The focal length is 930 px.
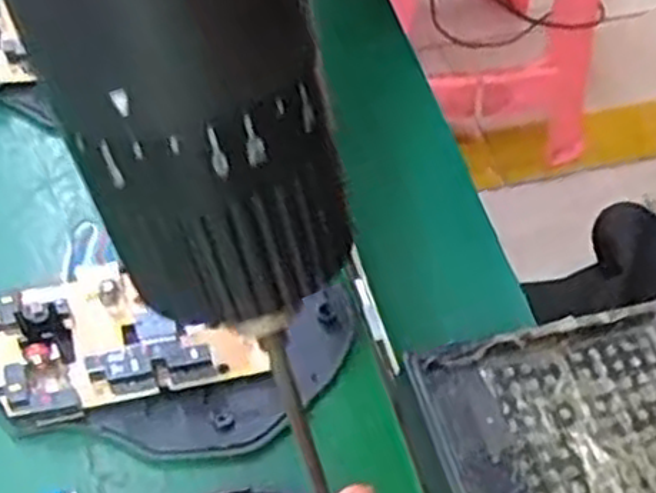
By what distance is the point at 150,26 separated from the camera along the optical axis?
107 mm

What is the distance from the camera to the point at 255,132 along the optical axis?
0.117 meters

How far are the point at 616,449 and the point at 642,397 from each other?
0.84 inches

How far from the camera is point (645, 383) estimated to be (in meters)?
0.285

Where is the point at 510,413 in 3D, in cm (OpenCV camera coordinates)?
(5.6, 5.1, 27.6)

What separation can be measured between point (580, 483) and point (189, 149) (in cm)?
19.1

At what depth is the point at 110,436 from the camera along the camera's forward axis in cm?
27.7

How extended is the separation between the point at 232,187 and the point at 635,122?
52.64 inches

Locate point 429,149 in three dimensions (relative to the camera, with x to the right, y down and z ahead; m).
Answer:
(0.031, -0.029, 0.283)

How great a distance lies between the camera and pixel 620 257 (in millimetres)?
444

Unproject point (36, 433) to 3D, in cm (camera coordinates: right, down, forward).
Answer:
(-8.6, 5.6, 27.9)

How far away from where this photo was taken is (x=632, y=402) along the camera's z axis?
0.281 meters

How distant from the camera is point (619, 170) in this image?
1334 mm

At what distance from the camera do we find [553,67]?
132.3cm

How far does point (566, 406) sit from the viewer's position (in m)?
0.278

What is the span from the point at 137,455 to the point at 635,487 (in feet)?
0.484
